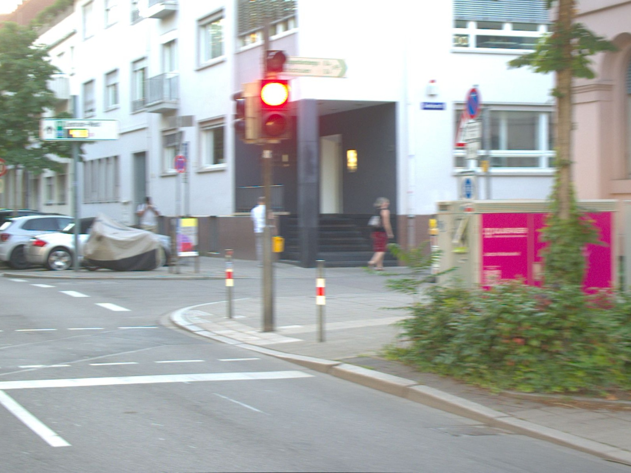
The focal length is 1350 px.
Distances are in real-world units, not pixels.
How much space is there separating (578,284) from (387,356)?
2.70 metres

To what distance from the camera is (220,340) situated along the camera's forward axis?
1676 centimetres

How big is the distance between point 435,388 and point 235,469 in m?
3.72

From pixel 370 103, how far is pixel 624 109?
523 inches

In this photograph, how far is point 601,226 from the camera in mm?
14126

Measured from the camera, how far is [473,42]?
1343 inches

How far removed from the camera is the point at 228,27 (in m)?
40.1

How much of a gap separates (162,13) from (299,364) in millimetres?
31088

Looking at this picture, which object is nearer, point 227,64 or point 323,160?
point 323,160

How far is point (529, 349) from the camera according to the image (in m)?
11.1

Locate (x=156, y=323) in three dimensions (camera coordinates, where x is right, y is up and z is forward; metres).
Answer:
(-2.19, -1.19, 18.66)

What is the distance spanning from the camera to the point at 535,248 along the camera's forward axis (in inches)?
544

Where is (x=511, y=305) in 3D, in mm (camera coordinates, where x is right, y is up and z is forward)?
(1639, -572, 11335)

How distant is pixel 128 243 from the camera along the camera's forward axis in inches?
1245

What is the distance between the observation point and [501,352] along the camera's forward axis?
11.7 m

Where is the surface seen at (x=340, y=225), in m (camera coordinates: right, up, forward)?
(0.64, 0.29, 35.55)

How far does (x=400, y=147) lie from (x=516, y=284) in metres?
20.4

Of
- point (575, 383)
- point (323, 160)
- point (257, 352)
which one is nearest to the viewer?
point (575, 383)

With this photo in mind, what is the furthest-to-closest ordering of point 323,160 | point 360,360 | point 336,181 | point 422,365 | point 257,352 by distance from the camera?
point 336,181, point 323,160, point 257,352, point 360,360, point 422,365

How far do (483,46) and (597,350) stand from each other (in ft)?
78.1

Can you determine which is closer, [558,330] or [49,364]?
[558,330]

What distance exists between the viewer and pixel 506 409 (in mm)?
10801

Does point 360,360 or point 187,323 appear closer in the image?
point 360,360
